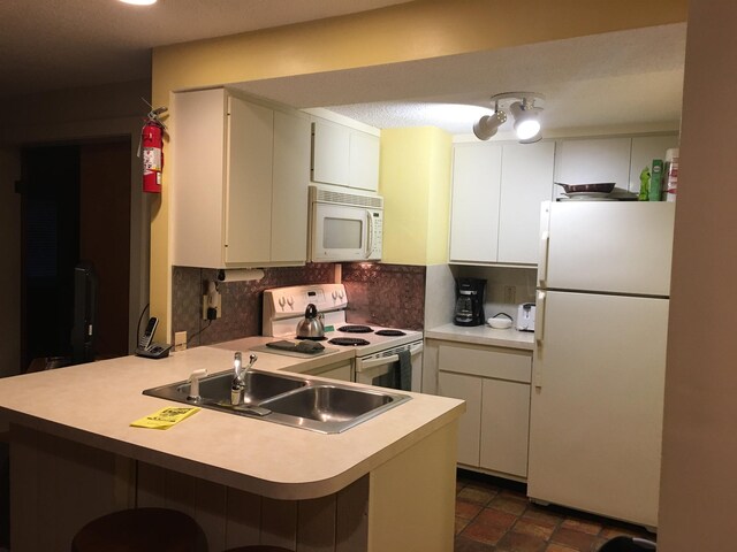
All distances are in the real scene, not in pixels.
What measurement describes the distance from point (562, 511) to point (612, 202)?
68.7 inches

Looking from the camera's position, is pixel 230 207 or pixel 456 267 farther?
pixel 456 267

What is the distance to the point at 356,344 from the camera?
130 inches

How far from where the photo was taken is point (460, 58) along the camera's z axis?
2105 millimetres

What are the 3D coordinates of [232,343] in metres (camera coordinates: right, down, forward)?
(-0.74, 0.37, 3.23)

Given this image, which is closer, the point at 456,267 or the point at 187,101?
the point at 187,101

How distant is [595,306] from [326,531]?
2065 mm

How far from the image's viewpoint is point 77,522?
6.86 feet

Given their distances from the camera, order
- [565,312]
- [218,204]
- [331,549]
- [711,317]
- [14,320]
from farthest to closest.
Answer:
[14,320], [565,312], [218,204], [331,549], [711,317]

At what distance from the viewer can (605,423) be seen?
3.16m

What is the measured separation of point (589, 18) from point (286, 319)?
92.5 inches

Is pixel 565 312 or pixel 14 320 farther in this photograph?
pixel 14 320

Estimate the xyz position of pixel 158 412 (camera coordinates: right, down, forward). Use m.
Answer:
(-0.68, 0.44, 1.93)

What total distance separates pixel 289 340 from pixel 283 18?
1.71m

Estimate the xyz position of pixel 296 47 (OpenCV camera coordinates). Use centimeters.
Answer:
(-29, -92, 239)

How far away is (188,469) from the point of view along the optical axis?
5.08 feet

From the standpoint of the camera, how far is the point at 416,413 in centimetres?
199

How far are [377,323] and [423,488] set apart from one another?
2172 millimetres

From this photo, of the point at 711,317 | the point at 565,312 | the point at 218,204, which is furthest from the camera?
the point at 565,312

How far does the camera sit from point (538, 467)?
3.36 metres

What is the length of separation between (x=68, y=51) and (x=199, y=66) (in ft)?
2.38

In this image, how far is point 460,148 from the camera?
4.02m

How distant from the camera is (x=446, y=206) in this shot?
4039mm
